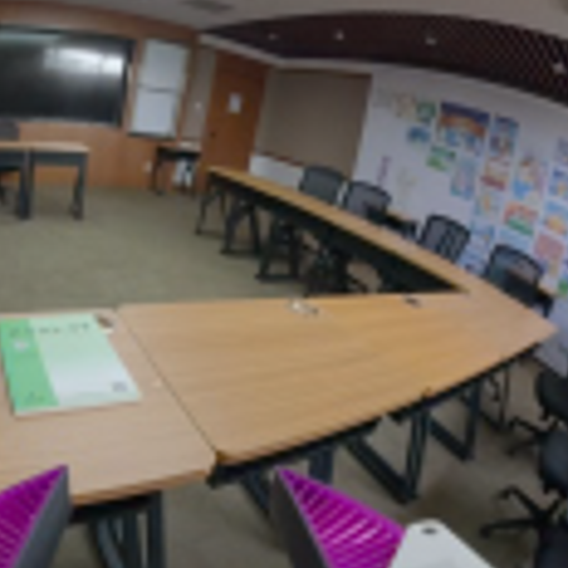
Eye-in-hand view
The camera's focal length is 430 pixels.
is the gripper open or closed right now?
It's open.
Say which is more distant from the camera: point x=291, y=359 or the dark screen at x=46, y=71.
I think the dark screen at x=46, y=71.
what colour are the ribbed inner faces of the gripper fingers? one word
Magenta
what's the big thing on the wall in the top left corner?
It's a large dark screen mounted on the wall.
Estimate depth: the wooden table at x=217, y=355.
Depth: 0.86 meters.
